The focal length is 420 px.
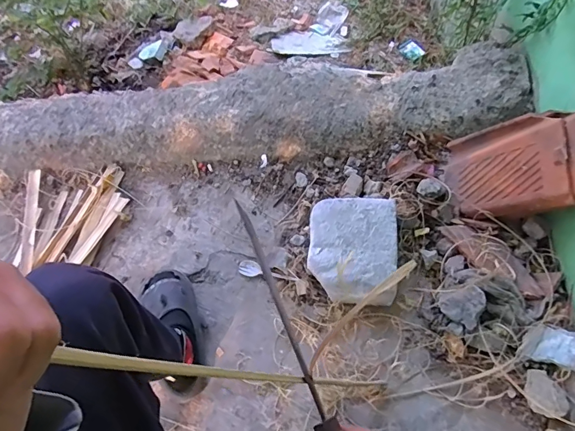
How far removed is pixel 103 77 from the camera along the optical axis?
6.407 ft

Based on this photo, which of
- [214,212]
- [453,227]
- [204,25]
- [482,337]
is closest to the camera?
[482,337]

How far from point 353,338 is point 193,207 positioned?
53.6 centimetres

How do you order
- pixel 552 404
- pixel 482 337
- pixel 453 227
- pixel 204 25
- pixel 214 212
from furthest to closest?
pixel 204 25
pixel 214 212
pixel 453 227
pixel 482 337
pixel 552 404

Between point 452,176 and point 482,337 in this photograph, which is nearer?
point 482,337

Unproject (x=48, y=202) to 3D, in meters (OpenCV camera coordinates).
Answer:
(-0.651, -0.036, 1.133)

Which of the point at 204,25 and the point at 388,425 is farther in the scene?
the point at 204,25

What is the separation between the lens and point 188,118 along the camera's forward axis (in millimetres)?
1158

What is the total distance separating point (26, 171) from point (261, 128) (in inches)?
26.17

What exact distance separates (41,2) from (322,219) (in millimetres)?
1527

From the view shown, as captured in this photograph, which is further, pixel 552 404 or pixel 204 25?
pixel 204 25

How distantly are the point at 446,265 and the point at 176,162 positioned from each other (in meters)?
0.76

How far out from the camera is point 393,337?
90.2cm

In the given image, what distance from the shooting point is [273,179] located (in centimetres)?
113.5

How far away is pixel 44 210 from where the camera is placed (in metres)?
1.12

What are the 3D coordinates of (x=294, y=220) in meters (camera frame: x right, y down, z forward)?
(0.019, 0.014, 1.062)

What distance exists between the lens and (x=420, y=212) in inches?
38.70

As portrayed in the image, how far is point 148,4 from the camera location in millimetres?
2288

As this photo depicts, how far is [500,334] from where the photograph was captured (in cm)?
86.3

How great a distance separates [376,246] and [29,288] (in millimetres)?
812

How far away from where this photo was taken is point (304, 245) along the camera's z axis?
100.6 cm

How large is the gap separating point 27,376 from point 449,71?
122.5 cm

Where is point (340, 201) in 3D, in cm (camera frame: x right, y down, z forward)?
(12.3, -3.4, 97.1)
